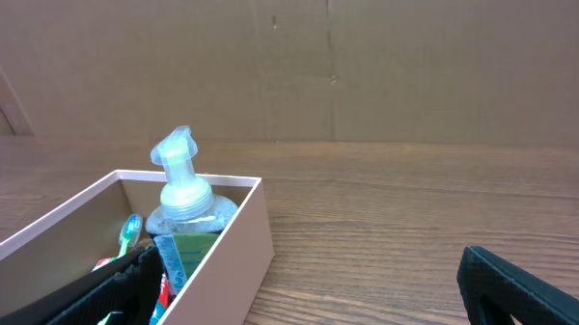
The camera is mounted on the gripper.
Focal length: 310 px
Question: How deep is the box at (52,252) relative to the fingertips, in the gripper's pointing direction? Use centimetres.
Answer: Estimated 16.4 centimetres.

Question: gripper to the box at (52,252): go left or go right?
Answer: I'm going with left.

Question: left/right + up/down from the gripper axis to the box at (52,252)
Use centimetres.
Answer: Go 25.2 centimetres left and 14.8 centimetres down.

